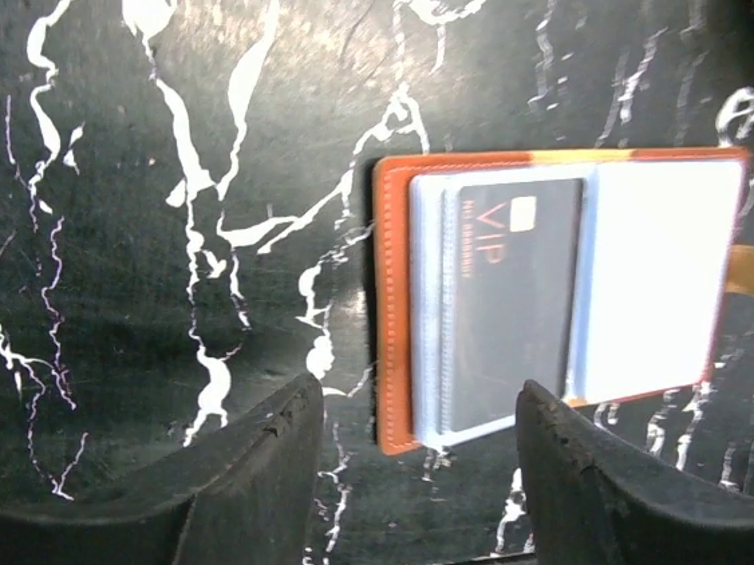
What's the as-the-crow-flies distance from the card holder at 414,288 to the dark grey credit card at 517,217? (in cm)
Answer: 4.1 centimetres
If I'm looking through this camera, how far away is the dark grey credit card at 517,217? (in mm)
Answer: 189 millimetres
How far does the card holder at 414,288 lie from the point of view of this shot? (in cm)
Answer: 18.6 centimetres
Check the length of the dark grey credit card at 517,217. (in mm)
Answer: 84 millimetres
